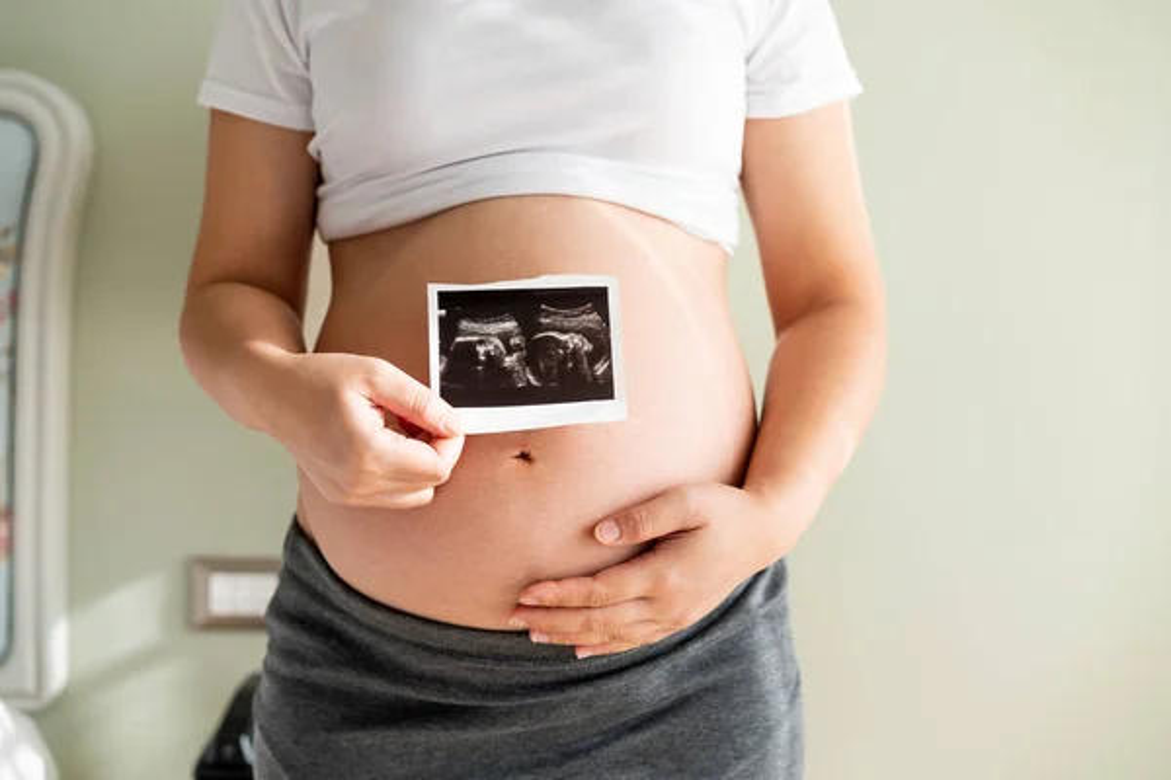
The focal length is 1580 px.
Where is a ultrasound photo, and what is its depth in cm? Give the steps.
Position in the image: (527, 351)
Edge pixels: (432, 346), (619, 359)
Size in pixels = √((619 - 432)² + (359 - 346)²) = 187 px
True size ≈ 10.4 cm
Distance from the camera = focal length × true size / size in pixels = 1580 × 10.4 / 187 = 87.9 cm
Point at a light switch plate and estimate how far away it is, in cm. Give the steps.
Position in the image: (231, 589)
Edge pixels: (190, 599), (276, 580)
Size in pixels = √((276 - 190)² + (599 - 580)²) = 88 px
True size ≈ 7.1 cm
Distance from the camera = focal length × true size / size in pixels = 1580 × 7.1 / 88 = 127.5 cm
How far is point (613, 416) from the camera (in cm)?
87.9
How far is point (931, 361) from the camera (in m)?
1.226
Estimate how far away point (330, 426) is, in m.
0.833
